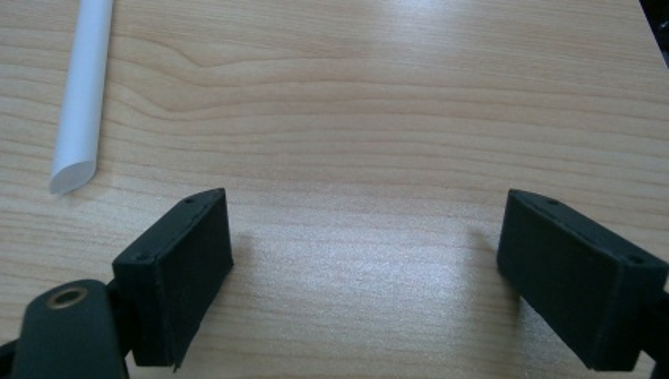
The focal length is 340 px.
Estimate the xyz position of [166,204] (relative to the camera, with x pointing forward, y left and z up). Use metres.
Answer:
(0.112, 0.055, -0.005)

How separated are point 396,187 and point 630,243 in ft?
0.212

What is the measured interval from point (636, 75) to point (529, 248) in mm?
118

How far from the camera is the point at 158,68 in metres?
0.141

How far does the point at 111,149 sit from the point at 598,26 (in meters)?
0.211

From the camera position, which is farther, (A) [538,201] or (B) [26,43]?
(B) [26,43]

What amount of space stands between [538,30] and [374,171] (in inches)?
4.22

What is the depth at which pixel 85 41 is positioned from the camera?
0.136m

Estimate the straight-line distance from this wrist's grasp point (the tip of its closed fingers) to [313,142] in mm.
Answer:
30

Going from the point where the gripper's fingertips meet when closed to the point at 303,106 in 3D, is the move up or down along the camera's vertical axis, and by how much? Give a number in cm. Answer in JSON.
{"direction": "up", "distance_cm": 3.8}

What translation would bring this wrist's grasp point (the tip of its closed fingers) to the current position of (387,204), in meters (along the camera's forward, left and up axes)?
(0.001, -0.009, 0.001)

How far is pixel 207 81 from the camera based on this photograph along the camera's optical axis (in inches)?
5.41

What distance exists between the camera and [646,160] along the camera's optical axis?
122mm

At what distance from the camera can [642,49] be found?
0.484 feet

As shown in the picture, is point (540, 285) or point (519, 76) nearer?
point (540, 285)

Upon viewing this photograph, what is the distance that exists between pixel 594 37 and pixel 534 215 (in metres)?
0.126

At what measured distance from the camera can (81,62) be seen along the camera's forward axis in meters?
0.130

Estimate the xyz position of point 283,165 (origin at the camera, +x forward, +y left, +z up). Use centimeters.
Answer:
(11.9, 1.8, 0.8)

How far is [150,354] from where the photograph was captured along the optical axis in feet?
0.209

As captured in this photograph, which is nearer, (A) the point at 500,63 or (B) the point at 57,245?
(B) the point at 57,245

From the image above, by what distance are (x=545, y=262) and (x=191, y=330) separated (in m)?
0.076

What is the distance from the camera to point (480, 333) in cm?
9.6

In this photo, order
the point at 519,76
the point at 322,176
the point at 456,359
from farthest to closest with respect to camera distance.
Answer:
the point at 519,76
the point at 322,176
the point at 456,359

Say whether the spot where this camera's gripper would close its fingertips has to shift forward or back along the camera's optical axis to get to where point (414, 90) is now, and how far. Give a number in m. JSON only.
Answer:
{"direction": "forward", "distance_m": 0.023}

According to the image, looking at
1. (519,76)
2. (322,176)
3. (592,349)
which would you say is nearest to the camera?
(592,349)

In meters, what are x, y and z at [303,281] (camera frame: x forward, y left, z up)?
(0.101, 0.009, -0.027)

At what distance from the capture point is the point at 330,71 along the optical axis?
0.140m
